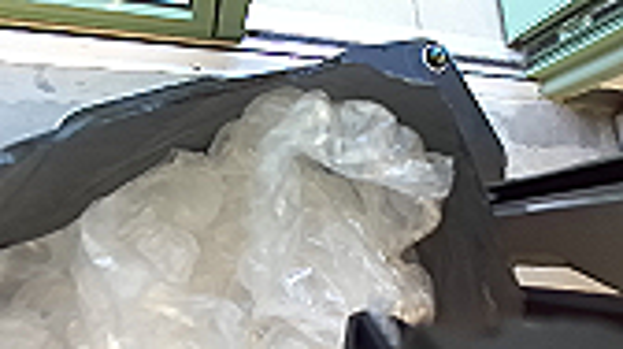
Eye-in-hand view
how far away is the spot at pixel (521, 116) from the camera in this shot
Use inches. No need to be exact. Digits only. 44
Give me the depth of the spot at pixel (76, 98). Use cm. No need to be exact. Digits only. 65
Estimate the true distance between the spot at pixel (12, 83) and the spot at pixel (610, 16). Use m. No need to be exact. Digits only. 1.50
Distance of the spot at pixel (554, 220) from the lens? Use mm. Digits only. 181
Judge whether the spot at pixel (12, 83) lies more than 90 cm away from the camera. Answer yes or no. No.
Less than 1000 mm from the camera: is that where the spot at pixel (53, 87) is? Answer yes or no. Yes.
